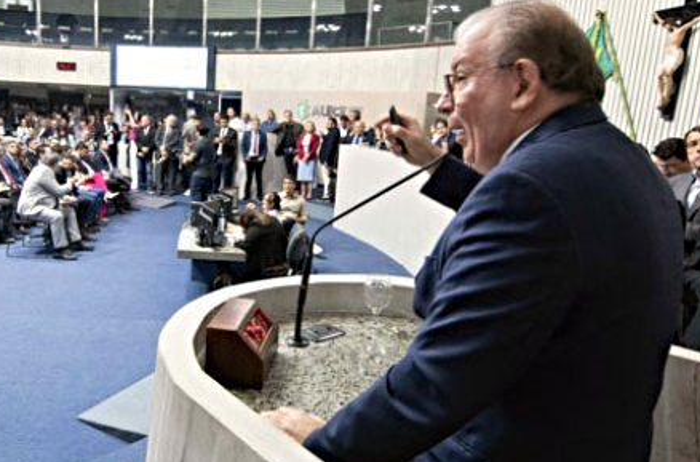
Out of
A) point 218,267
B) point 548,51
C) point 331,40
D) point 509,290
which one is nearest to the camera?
point 509,290

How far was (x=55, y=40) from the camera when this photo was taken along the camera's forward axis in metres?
13.9

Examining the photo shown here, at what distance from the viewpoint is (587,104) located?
96 centimetres

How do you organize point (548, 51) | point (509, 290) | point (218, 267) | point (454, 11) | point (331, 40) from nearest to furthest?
1. point (509, 290)
2. point (548, 51)
3. point (218, 267)
4. point (454, 11)
5. point (331, 40)

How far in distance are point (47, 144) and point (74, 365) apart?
751cm

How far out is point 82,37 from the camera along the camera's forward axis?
14.0 meters

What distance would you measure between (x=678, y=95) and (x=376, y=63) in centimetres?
635

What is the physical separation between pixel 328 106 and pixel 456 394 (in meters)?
11.8

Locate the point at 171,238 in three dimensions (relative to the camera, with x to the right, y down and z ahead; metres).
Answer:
(-2.46, 0.11, 8.16)

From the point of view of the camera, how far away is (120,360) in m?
4.07

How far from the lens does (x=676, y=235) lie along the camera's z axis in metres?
0.98

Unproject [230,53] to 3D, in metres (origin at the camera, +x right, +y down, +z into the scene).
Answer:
(-2.74, -4.00, 13.65)

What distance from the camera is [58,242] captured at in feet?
21.8

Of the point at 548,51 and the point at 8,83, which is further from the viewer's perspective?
the point at 8,83

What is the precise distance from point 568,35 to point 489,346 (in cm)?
48

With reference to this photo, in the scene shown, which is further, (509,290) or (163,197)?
(163,197)

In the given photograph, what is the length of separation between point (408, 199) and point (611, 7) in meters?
2.90

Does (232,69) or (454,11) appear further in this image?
(232,69)

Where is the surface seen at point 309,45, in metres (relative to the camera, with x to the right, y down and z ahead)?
(-0.93, -3.86, 12.92)

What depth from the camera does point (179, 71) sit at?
13.6 m

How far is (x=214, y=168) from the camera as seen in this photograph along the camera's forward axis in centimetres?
1086

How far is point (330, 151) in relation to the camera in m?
10.8

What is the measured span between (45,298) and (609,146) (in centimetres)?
538
